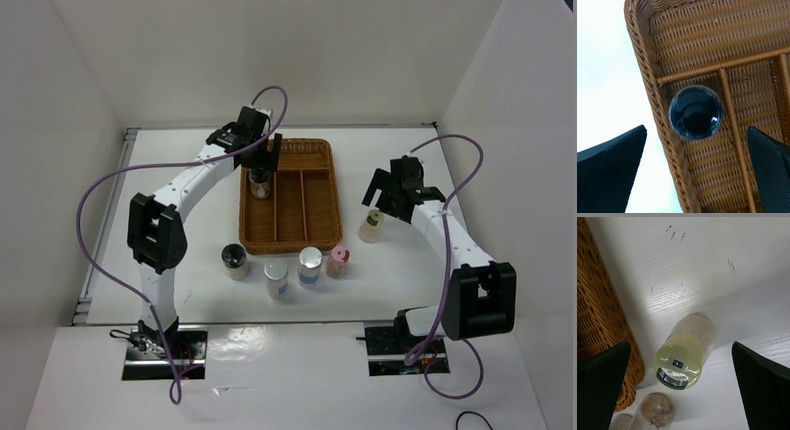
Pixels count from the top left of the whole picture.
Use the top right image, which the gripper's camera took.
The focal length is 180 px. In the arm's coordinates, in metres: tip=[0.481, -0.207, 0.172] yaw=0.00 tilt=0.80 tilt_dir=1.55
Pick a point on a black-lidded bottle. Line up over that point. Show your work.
Black-lidded bottle: pixel (695, 112)
Where the gripper would land: (695, 123)
Gap right in the image ≈ -0.001 m
Gap up in the image ≈ 0.011 m
Image right, in the arm's axes = (cos(yaw), sin(yaw)) = (cos(0.00), sin(0.00)) = (1.000, 0.000)
Image up, in the arm's axes = (-sin(yaw), cos(yaw)) = (0.000, 1.000)
Move = gap right × image right + gap up × image up = -0.001 × (1.000, 0.000) + 0.011 × (0.000, 1.000) = (-0.001, 0.011) m
New position = tip + move = (0.481, -0.207) + (-0.001, 0.011) = (0.480, -0.196) m
Length of the move = √((-0.001)² + 0.011²) = 0.011 m
Lined up before the move (within 0.02 m)? 0.011 < 0.02, so yes
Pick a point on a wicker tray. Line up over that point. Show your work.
Wicker tray: pixel (694, 53)
Where the gripper would land: (695, 123)
Gap right in the image ≈ -0.006 m
Gap up in the image ≈ 0.092 m
Image right, in the arm's axes = (cos(yaw), sin(yaw)) = (cos(0.00), sin(0.00)) = (1.000, 0.000)
Image up, in the arm's axes = (-sin(yaw), cos(yaw)) = (0.000, 1.000)
Move = gap right × image right + gap up × image up = -0.006 × (1.000, 0.000) + 0.092 × (0.000, 1.000) = (-0.006, 0.092) m
New position = tip + move = (0.481, -0.207) + (-0.006, 0.092) = (0.475, -0.115) m
Length of the move = √((-0.006)² + 0.092²) = 0.092 m
Lined up before the move (within 0.02 m)? 0.092 ≥ 0.02, so no
